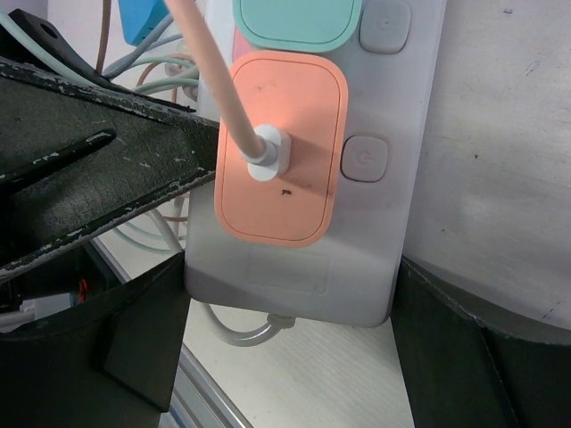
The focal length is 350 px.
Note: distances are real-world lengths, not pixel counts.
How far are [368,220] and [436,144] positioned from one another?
0.147 feet

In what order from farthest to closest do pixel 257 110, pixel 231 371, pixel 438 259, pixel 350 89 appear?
pixel 231 371
pixel 438 259
pixel 350 89
pixel 257 110

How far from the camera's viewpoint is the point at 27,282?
0.371 metres

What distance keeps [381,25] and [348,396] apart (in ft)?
0.533

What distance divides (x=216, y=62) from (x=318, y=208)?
4.7 centimetres

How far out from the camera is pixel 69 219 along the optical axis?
0.339ft

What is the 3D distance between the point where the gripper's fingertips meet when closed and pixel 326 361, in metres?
0.067

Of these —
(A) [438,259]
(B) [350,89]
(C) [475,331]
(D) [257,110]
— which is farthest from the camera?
(A) [438,259]

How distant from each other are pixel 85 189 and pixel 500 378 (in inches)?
4.48

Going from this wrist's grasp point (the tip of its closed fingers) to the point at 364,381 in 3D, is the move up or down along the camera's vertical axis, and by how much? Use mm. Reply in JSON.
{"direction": "down", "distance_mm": 59}

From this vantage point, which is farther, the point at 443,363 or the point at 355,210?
the point at 355,210

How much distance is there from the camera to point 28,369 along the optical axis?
0.056m

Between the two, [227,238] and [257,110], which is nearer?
[257,110]

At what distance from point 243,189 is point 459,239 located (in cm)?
8.5

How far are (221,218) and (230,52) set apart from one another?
0.060m

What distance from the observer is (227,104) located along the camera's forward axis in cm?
7.6

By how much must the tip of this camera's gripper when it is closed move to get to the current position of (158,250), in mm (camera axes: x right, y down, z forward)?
(-115, 8, 153)

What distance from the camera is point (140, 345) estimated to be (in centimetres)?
9.6

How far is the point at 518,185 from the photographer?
0.117m

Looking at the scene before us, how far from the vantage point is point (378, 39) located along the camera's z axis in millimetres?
114

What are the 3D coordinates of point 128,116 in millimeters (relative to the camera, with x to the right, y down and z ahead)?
(-47, -30, 100)

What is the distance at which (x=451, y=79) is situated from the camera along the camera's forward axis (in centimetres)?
13.0

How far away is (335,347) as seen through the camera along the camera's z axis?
17.7 cm

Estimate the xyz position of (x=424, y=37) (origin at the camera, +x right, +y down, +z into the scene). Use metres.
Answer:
(0.043, -0.060, 0.114)

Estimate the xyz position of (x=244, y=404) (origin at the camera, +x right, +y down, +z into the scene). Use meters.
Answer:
(-0.033, 0.124, 0.234)

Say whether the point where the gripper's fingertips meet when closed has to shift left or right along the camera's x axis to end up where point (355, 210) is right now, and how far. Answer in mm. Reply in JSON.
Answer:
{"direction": "right", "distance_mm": 23}

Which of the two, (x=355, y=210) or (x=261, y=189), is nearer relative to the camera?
(x=261, y=189)
